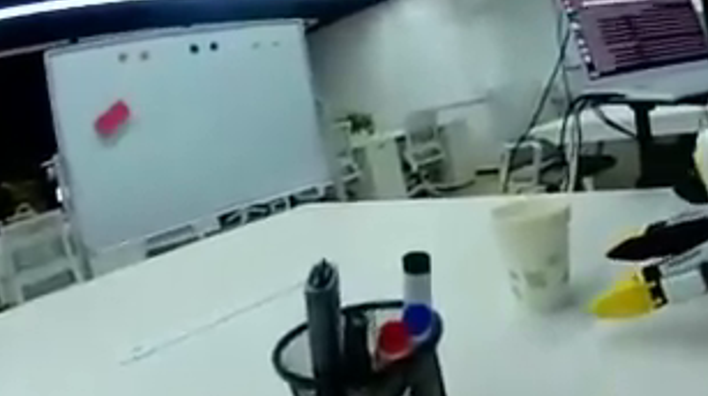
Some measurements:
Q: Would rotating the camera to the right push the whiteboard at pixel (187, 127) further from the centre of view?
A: yes
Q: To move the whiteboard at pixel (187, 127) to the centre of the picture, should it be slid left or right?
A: right
